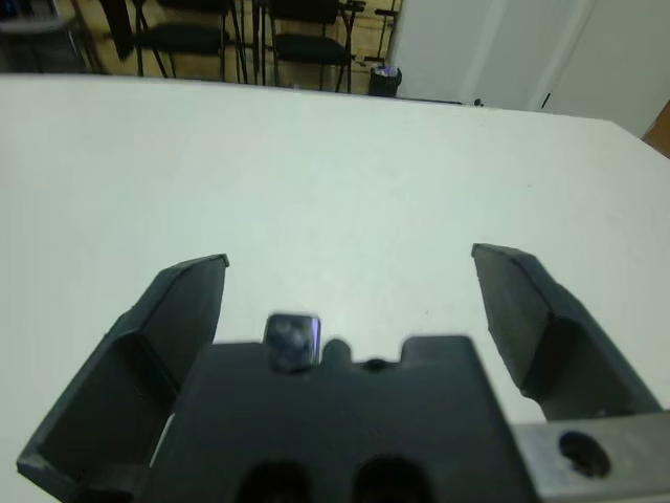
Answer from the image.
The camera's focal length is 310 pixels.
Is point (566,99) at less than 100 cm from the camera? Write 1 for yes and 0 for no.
0

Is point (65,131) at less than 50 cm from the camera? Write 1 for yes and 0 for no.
1

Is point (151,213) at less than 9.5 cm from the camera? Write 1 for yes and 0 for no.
0

